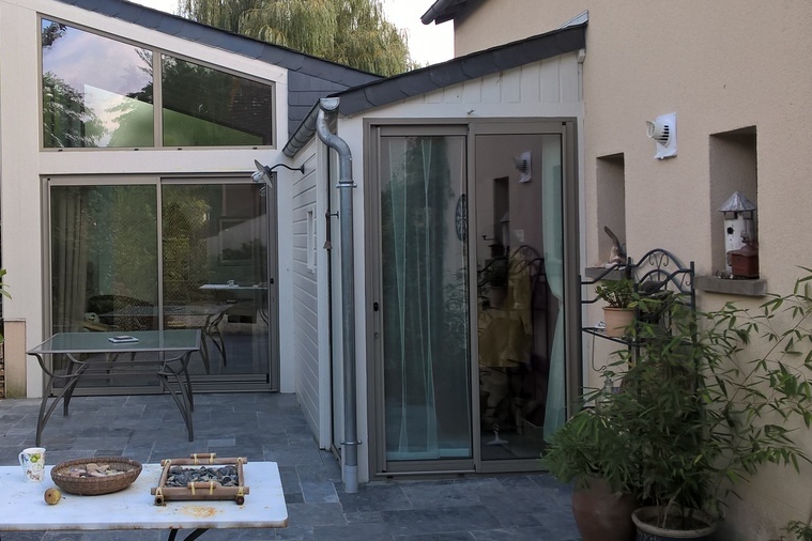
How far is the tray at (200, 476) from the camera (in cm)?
289.4
